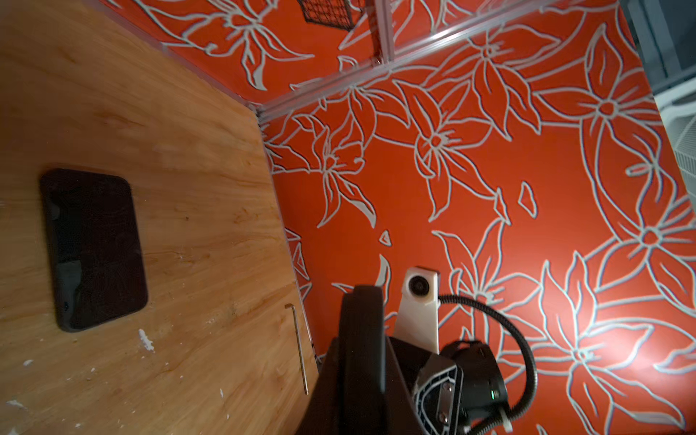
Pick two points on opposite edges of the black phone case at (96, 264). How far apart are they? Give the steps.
Physical span ≈ 15.0 cm
Endpoints: (84, 171), (104, 323)
Span in the image = √((104 − 84)² + (323 − 171)²) = 153 px
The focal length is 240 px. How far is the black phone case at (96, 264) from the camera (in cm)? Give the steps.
Depth = focal length × physical span ÷ span in the image = 240 × 15.0 ÷ 153 = 23.5 cm
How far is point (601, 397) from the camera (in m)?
0.583
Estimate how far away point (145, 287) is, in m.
0.289
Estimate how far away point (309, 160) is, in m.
0.732
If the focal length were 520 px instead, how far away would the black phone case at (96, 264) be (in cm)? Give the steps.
Depth = focal length × physical span ÷ span in the image = 520 × 15.0 ÷ 153 = 51.0 cm
